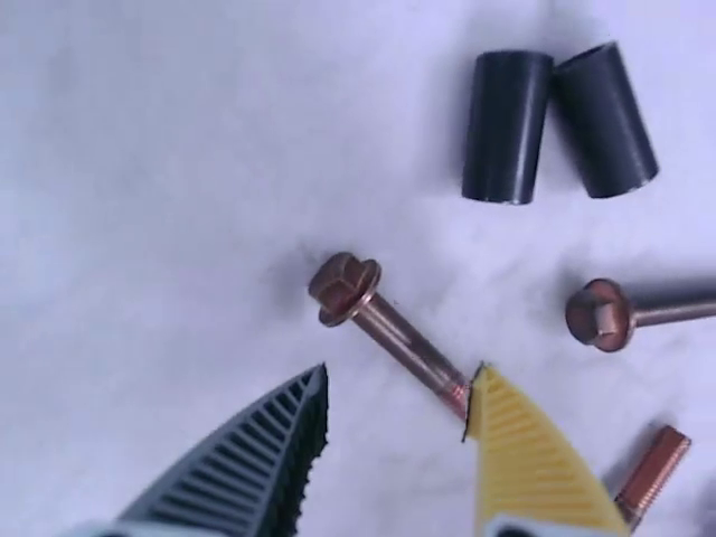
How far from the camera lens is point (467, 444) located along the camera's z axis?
0.161 m

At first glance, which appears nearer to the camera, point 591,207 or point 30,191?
point 30,191

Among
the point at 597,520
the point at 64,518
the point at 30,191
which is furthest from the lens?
the point at 64,518

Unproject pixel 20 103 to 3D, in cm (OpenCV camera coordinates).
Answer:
(-7.7, -3.8, 11.5)

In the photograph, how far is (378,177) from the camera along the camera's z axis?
13.3 cm

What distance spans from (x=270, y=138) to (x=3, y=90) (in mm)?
60

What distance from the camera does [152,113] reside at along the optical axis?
12.0 cm

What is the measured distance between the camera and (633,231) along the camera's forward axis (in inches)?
5.90

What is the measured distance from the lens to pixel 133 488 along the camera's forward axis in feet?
0.476

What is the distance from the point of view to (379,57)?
0.124 m

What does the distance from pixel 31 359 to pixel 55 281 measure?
0.022 meters

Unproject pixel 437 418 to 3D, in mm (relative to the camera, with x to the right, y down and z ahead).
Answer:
(24, 46, 156)

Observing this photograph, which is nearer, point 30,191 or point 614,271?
point 30,191

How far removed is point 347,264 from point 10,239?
8.1 centimetres

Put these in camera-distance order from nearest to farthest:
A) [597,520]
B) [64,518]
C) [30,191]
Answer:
[597,520] → [30,191] → [64,518]

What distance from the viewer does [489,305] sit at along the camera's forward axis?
5.86 inches

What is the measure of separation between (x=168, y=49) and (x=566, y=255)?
11.9 centimetres

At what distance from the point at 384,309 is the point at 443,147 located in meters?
0.046

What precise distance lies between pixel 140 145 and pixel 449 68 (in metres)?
0.078

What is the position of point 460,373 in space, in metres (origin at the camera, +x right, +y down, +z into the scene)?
(0.030, 0.030, 0.149)

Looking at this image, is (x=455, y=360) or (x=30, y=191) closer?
(x=30, y=191)

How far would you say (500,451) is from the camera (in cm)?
9.6

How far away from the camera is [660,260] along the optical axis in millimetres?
154
